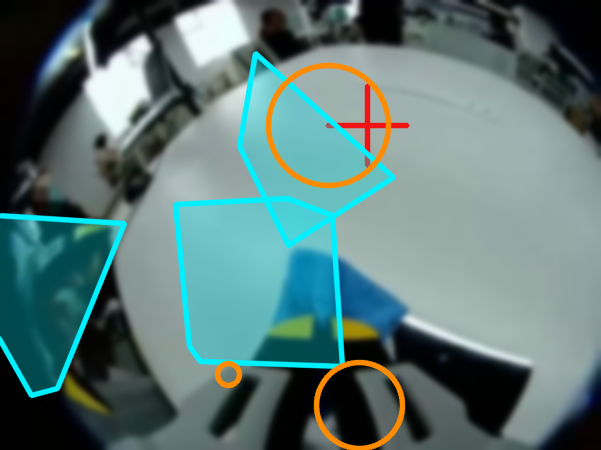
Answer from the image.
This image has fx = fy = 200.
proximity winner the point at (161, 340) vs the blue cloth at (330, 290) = blue cloth at (330, 290)
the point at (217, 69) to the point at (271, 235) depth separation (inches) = 106.7
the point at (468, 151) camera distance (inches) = 6.9
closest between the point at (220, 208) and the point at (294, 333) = point at (294, 333)
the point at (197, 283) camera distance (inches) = 6.8
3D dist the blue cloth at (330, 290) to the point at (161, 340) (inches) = 8.0
